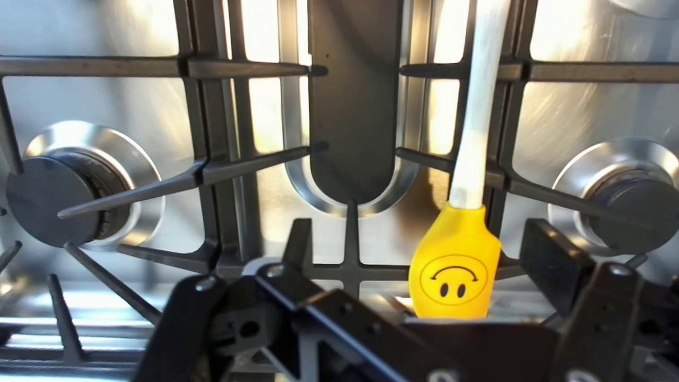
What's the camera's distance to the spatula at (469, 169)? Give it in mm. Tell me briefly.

Estimated at 195 mm.

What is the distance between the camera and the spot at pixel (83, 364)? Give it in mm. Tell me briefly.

335 mm or so.

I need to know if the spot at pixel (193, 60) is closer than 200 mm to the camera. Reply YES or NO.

NO.

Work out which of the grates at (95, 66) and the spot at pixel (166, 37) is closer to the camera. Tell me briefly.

That would be the grates at (95, 66).

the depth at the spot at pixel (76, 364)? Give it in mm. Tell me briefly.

Maybe 335 mm.

